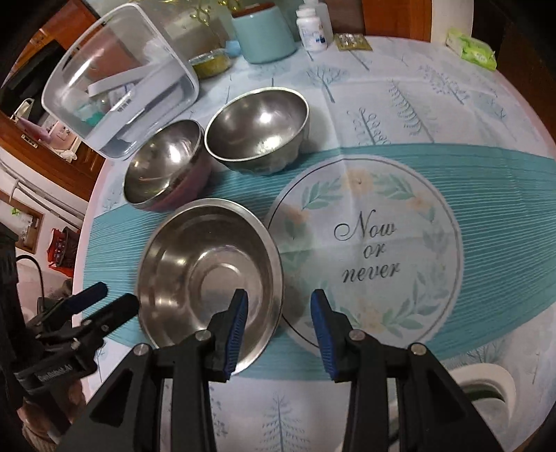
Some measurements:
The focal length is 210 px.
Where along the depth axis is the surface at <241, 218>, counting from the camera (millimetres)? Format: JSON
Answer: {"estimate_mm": 162}
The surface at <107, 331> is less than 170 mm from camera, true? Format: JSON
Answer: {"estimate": true}
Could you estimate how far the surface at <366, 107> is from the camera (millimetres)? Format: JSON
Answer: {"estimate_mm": 222}
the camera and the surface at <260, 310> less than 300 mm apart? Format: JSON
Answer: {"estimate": true}
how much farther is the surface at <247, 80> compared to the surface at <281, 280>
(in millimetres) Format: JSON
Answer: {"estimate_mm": 172}
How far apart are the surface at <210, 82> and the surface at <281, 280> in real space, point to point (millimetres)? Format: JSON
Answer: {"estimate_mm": 448}
